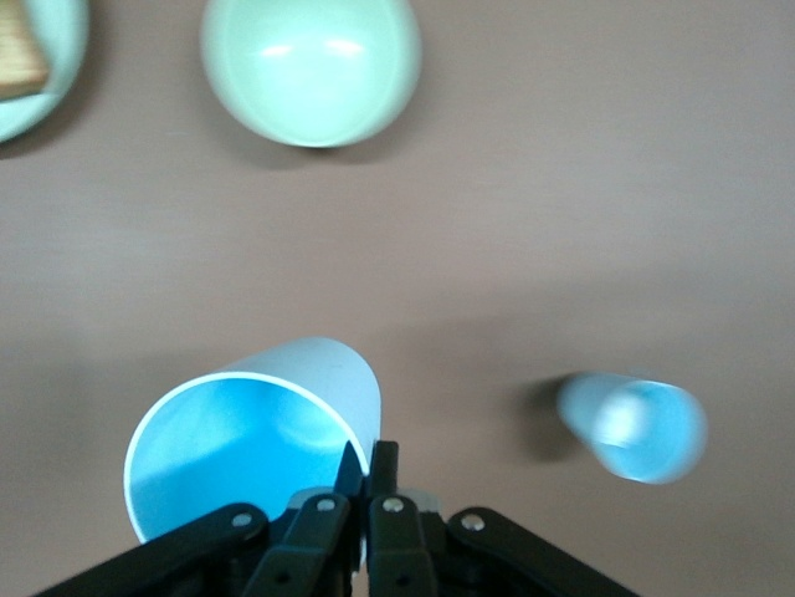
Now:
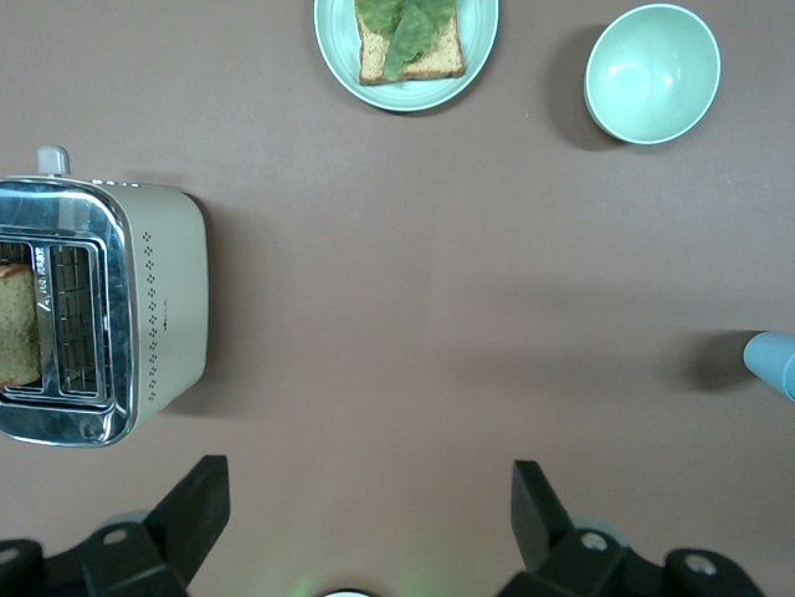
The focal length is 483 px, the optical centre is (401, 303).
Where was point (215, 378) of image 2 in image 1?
out of view
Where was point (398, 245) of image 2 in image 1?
[18, 352]
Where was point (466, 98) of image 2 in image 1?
[76, 122]
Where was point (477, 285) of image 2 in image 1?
[158, 388]
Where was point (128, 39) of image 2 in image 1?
out of view
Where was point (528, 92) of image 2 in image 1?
[168, 101]
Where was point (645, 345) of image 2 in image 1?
[423, 425]
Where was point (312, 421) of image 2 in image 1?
out of view
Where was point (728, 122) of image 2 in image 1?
[456, 108]
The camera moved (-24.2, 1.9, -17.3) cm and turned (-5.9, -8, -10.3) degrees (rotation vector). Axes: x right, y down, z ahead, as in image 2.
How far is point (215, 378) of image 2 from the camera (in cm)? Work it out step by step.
Match in image 1: out of view, so can't triangulate
Estimated depth ≈ 62.9 cm
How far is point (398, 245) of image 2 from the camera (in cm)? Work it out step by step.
Match in image 1: (18, 352)
Lens distortion: small
With the camera's turn undone = (18, 352) rotated by (5.9, 8, 10.3) degrees = (119, 243)
Disparity in x = 119 - 398 = -279 px
Pixels from centre = 119 - 401 = -282 px
Depth = (focal length * move right - pixels from centre * move ahead) / disparity = (483 * (-24.2) - (-282) * (-17.3)) / (-279) = (-11688.6 - 4878.6) / (-279) = -16567.2 / (-279) = 59.4 cm
